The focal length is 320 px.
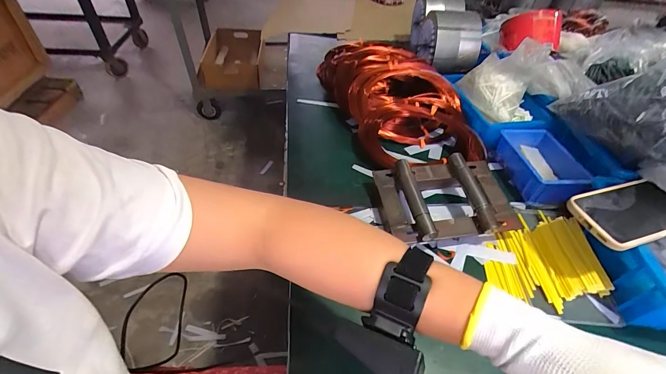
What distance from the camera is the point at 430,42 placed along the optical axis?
75.7 centimetres

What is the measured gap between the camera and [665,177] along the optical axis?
0.420 meters

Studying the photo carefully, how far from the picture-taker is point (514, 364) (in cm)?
20.9

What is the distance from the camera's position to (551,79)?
0.611m

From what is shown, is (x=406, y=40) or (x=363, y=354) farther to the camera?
(x=406, y=40)

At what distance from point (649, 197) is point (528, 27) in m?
0.496

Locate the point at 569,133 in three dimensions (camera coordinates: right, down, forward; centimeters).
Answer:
(42.0, -9.6, 56.4)

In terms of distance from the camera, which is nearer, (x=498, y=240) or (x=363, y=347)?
(x=363, y=347)

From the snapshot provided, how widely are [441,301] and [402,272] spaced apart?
33 millimetres

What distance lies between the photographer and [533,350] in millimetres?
200

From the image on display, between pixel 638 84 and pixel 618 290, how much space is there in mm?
320

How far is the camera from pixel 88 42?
6.992 ft

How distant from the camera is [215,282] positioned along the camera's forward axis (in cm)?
120.9

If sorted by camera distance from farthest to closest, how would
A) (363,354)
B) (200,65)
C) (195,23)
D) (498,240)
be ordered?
1. (195,23)
2. (200,65)
3. (498,240)
4. (363,354)

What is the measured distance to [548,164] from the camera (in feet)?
1.985

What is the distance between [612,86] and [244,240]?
0.618 metres

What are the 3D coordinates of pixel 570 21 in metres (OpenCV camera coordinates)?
(0.699, -0.488, 0.937)

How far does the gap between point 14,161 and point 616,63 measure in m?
1.010

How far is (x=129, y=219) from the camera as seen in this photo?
0.206 metres

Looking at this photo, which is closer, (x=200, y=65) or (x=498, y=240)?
(x=498, y=240)

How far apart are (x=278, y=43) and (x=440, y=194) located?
1.977m

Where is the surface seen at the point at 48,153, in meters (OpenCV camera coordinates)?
(-0.168, -0.020, 0.187)

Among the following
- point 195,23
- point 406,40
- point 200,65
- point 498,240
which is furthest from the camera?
point 195,23
